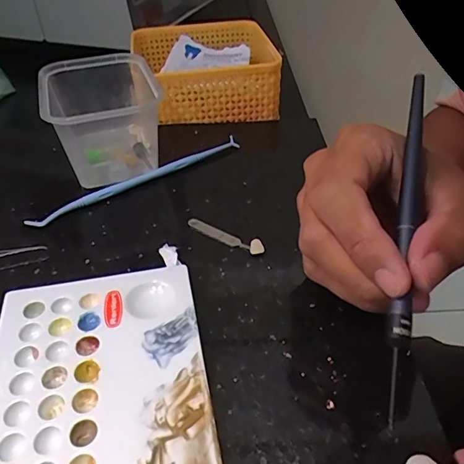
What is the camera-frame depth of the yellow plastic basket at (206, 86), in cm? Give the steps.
Edge pixels: (130, 51), (278, 52)
Real size across the view ≈ 14.6 cm
Apparent size = √((278 − 130)² + (52 − 51)²) = 148 px
Focal length ≈ 450 px
Distance from the camera = focal length × real size / apparent size = 450 × 14.6 / 148 = 44.4 cm
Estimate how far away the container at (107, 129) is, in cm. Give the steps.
Edge pixels: (100, 55), (100, 186)
Real size across the view ≈ 9.7 cm
Apparent size = 186 − 55 = 131 px
Distance from the camera = focal length × real size / apparent size = 450 × 9.7 / 131 = 33.3 cm
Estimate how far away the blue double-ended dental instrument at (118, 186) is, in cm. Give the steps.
Edge pixels: (27, 226), (235, 141)
Real size across the view ≈ 16.0 cm
Apparent size = √((235 − 27)² + (226 − 141)²) = 225 px
Distance from the camera = focal length × real size / apparent size = 450 × 16.0 / 225 = 32.0 cm
